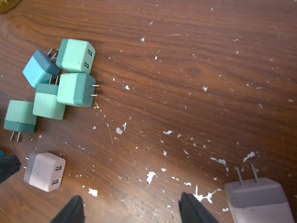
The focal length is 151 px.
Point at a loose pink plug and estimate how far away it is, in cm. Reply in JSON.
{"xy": [44, 175], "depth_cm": 21.3}
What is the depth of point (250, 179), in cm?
15.5
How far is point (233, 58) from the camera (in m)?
0.183
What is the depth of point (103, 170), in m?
0.212
